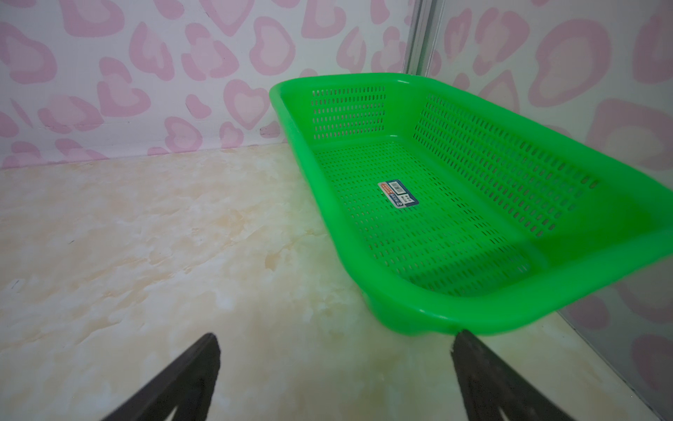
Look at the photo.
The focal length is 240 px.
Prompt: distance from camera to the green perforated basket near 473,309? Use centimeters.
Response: 10.6 cm, roughly.

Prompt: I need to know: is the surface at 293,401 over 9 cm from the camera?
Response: Yes.

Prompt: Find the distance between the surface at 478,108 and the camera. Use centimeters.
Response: 28.9 cm from the camera.

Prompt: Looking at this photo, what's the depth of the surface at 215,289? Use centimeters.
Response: The depth is 21.1 cm.

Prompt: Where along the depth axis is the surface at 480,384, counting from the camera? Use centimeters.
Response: It's 7.8 cm away.

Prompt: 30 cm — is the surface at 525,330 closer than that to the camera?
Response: Yes.

